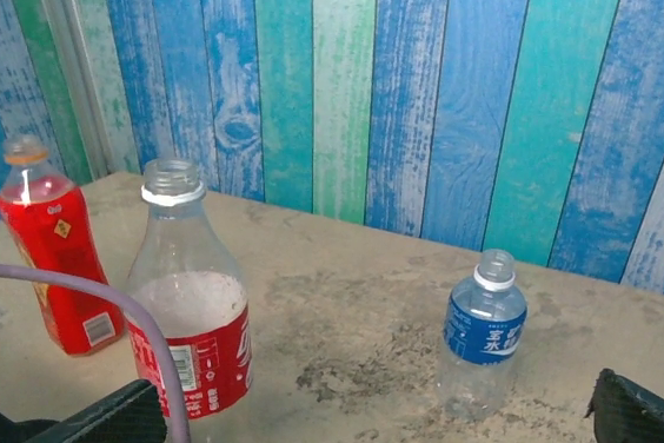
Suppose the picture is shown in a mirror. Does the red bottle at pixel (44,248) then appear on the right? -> Yes.
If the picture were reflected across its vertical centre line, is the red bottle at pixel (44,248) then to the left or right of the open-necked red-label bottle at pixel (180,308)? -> Right.
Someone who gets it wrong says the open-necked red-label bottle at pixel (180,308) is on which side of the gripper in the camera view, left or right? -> Right.
